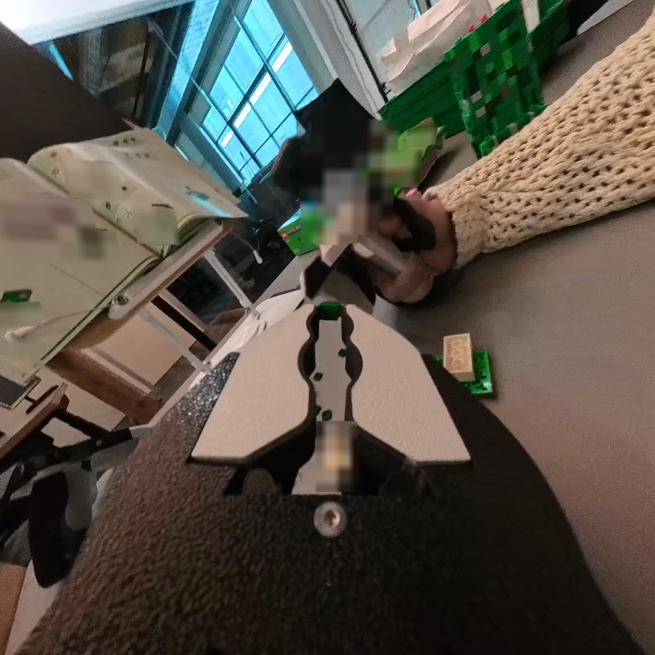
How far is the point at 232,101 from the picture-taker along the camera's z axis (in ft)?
15.970

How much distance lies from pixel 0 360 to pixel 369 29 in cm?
486.8

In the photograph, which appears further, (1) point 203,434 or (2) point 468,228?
(2) point 468,228

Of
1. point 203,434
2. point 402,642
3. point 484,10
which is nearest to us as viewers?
point 402,642

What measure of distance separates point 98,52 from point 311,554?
485.4cm

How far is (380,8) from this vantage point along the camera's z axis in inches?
124.69

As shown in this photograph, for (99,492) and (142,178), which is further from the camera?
(99,492)

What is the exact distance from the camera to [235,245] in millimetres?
3168

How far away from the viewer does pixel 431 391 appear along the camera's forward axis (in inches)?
3.19

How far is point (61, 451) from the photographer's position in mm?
303

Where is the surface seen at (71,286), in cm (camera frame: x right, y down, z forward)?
(-27.0, -4.4, 29.0)

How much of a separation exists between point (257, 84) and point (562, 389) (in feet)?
19.717

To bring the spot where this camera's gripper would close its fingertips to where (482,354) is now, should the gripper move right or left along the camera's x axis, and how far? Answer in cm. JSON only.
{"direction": "right", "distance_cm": 9.9}

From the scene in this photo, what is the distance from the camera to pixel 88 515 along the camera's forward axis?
317 millimetres

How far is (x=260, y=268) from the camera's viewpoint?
3227 millimetres

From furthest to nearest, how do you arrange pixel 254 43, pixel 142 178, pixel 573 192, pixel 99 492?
pixel 254 43 → pixel 99 492 → pixel 142 178 → pixel 573 192

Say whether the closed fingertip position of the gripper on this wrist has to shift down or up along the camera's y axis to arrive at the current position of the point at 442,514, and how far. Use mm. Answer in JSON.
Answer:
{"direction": "down", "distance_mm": 43}

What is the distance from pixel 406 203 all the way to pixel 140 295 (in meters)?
0.311

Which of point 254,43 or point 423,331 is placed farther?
point 254,43

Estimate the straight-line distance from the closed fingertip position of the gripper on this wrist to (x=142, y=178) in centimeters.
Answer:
38.0

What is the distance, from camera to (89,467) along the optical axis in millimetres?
335

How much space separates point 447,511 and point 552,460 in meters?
0.111

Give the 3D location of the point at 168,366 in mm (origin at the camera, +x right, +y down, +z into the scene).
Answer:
(-2007, 494, 3474)

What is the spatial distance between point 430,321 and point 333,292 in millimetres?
95

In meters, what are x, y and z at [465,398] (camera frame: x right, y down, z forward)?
(0.039, 0.020, 0.079)

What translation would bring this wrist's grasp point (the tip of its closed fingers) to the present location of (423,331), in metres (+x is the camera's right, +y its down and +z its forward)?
(0.080, 0.012, 0.089)

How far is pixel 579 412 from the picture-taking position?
0.130m
